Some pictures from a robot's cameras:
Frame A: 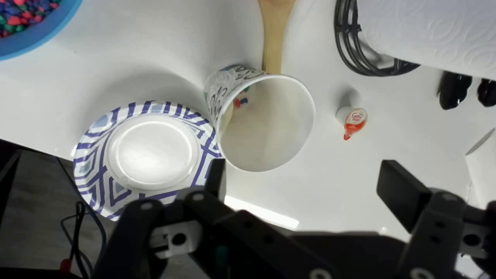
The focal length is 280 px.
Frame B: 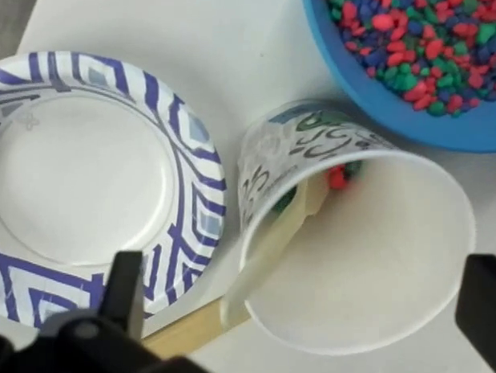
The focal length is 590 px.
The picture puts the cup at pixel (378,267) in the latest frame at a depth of 11 in.
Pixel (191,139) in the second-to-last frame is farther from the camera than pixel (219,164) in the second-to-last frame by 7 in.
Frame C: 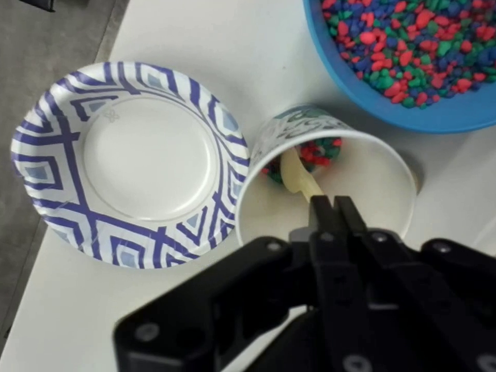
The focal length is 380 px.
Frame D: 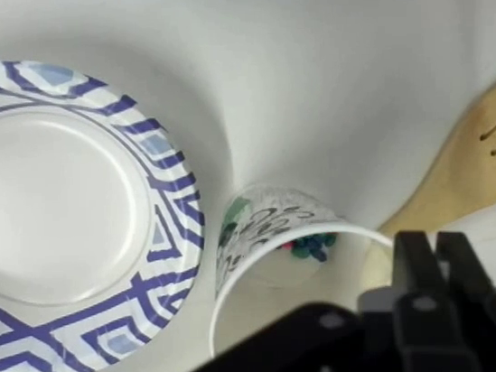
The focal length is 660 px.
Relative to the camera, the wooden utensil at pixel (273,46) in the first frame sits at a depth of 13 in.
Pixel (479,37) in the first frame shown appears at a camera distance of 9 in.
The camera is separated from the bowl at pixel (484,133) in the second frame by 11 in.
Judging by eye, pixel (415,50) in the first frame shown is 11 in from the camera.
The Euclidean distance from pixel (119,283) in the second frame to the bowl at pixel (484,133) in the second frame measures 8 in.
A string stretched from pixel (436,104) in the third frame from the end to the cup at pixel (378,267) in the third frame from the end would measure 3 in.
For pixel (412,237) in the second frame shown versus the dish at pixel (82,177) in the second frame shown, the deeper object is the dish at pixel (82,177) in the second frame shown.
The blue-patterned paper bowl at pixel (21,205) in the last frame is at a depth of 13 in.
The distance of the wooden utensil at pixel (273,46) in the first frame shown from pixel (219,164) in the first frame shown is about 9 in.
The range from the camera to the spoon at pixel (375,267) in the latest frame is 15 in.
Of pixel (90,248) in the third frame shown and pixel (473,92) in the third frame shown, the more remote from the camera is pixel (90,248) in the third frame shown.
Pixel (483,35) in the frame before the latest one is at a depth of 9 in.
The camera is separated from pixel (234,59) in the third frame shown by 11 in.
